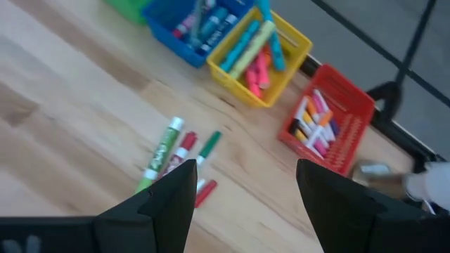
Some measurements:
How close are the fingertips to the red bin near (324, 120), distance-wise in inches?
12.5 inches, roughly.

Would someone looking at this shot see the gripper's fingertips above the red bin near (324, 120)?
No.

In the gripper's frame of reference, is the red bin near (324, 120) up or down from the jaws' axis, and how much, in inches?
It's 2.7 inches down in the gripper's frame.

